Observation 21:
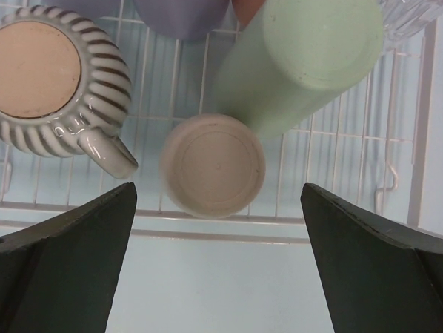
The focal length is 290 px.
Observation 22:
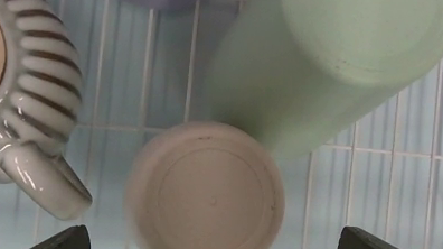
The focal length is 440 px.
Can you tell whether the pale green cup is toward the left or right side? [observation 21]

Right.

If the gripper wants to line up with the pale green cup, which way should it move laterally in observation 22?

Right.

